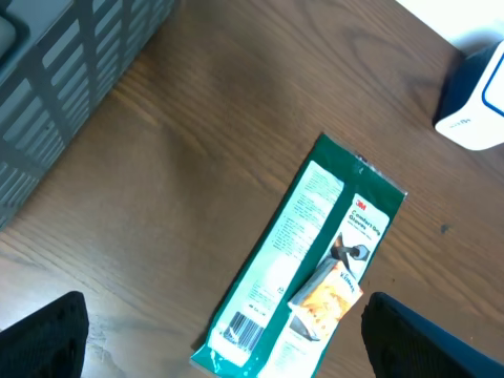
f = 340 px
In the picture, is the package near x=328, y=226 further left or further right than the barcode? right
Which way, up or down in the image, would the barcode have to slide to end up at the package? up
